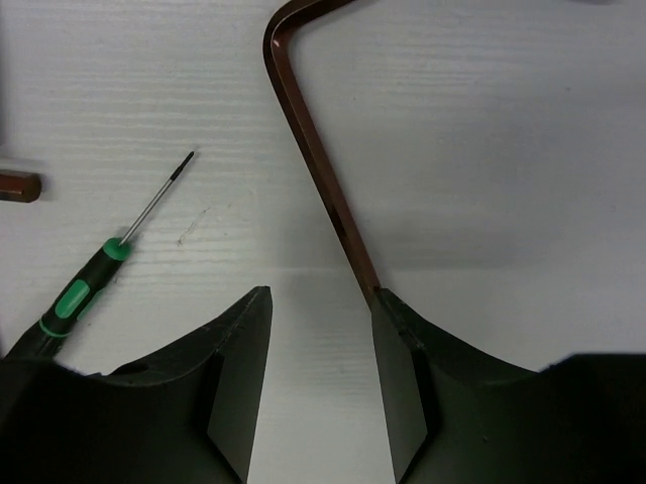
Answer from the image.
- Is it point [139, 292] or point [207, 122] that's closer to the camera?
- point [207, 122]
- Estimate the distance between the camera and the counter @ [505, 151]. In centimetres, please. Write numbers in words.
- fourteen centimetres
- How far away from the viewer does point [165, 218] sit (centimetres)? Write numbers in words.
- fifteen centimetres
- Report the depth value at point [343, 352]. In centimetres, please. Write numbers in words.
- eighteen centimetres
- Estimate depth: point [407, 40]. In centimetres, please. Write numbers in words.
- thirteen centimetres
- Tell me the distance between the camera and point [600, 285]. In centimetres, please. Write numbers in words.
- sixteen centimetres
- Point [407, 40] to the counter @ [505, 151], how far (centimetres)? Write numbers in words.
- five centimetres
- Give me the direct distance from point [207, 122] to point [600, 285]. In centimetres, please. Write numbers in words.
- seventeen centimetres
